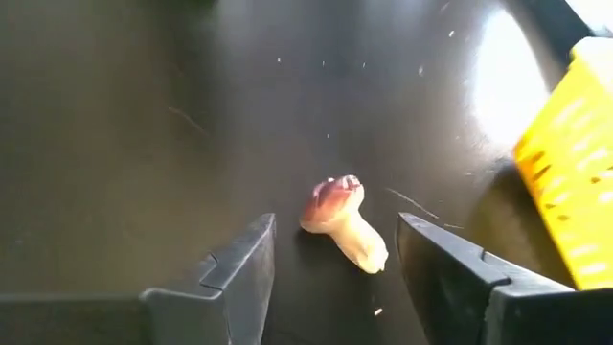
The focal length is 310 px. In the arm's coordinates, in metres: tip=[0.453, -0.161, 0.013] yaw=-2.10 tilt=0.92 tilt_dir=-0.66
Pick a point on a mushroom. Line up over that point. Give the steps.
Mushroom: at (330, 217)
Going straight down, the gripper lands at: (340, 233)
Error right in the picture ~ -0.005 m
Error up in the picture ~ 0.004 m
Picture right, in the arm's axes = (cos(yaw), sin(yaw)) = (cos(-2.10), sin(-2.10)) = (-0.505, -0.863)
Picture up, in the arm's axes = (-sin(yaw), cos(yaw)) = (0.863, -0.505)
Move = error right * picture right + error up * picture up = -0.005 * (-0.505, -0.863) + 0.004 * (0.863, -0.505) = (0.006, 0.002) m
Target = tip + move = (0.453, -0.161) + (0.006, 0.002) = (0.459, -0.159) m
Distance to move = sqrt(0.006**2 + 0.002**2) = 0.006 m
Lined up already (within 0.02 m)? 0.006 < 0.02, so yes
